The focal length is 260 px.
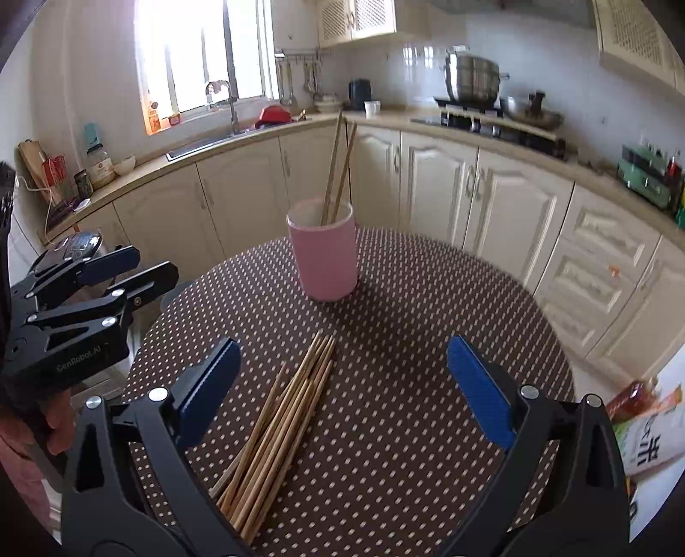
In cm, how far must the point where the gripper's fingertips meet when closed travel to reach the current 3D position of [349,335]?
18.4

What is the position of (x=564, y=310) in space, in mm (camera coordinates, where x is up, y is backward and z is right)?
(-204, -821, 948)

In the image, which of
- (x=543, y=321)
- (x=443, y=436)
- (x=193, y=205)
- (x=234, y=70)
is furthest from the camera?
(x=234, y=70)

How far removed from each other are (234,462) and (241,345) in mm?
150

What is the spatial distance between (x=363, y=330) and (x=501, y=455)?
21.8cm

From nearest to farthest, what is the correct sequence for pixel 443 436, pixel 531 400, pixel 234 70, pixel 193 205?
pixel 531 400, pixel 443 436, pixel 193 205, pixel 234 70

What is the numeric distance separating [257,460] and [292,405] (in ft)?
0.229

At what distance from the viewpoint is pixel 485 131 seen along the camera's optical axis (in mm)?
946

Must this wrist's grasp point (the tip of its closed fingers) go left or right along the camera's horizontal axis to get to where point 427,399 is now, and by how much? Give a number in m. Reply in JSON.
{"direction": "right", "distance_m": 0.083}

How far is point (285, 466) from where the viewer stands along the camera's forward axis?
180 mm

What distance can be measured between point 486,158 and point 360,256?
812mm

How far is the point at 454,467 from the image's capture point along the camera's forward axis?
6.64 inches

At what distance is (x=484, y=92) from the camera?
924 mm

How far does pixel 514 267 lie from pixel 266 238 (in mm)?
1285

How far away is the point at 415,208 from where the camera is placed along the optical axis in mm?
1331

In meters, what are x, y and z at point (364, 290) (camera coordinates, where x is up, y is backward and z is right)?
(-0.037, -0.365, 0.028)

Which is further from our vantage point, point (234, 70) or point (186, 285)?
point (234, 70)

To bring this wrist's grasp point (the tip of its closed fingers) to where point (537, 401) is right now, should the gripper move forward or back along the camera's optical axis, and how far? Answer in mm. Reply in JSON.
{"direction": "back", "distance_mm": 73}

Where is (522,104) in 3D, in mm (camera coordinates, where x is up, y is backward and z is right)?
(659, -755, 738)

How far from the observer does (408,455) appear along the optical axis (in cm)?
18.7

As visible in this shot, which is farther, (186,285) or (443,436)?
(186,285)

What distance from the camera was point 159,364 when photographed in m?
0.271

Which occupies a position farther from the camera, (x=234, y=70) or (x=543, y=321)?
(x=234, y=70)

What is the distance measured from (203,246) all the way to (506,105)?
160.4cm

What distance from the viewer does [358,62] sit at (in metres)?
1.738

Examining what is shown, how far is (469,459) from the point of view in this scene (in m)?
0.172

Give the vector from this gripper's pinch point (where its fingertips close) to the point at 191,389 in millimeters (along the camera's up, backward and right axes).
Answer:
(-6, 59, -53)
